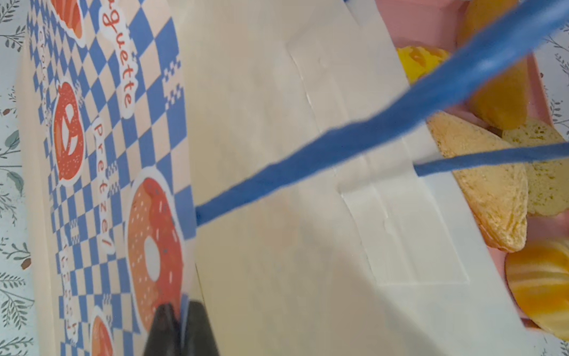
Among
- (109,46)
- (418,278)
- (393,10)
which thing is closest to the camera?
(109,46)

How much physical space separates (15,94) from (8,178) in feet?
0.283

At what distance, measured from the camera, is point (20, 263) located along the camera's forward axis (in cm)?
31.0

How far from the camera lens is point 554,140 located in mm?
522

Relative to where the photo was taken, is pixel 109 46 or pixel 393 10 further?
pixel 393 10

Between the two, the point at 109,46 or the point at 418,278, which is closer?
the point at 109,46

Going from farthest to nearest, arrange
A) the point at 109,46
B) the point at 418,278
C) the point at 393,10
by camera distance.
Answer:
the point at 393,10
the point at 418,278
the point at 109,46

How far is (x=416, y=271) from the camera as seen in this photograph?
17.7cm

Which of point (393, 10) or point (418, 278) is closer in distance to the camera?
point (418, 278)

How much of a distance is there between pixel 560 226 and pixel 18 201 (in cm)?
60.3

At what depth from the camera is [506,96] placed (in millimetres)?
471

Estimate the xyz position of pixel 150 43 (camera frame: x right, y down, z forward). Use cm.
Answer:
(-3.2, -3.0, 7.8)

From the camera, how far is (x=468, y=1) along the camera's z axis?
56.1 centimetres

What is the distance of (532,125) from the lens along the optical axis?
0.520 m

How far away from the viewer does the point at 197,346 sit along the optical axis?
0.074m

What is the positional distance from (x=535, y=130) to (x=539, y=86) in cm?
7.8

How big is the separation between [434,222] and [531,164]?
39.4 cm

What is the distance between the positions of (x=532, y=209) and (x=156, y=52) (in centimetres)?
50.4

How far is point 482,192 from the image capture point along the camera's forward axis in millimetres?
441

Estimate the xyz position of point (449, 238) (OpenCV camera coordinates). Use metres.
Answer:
(0.063, 0.021, 0.175)

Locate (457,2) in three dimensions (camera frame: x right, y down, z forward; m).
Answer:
(0.232, -0.233, 0.556)

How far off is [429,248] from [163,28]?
5.62 inches

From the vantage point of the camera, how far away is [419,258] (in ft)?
0.579
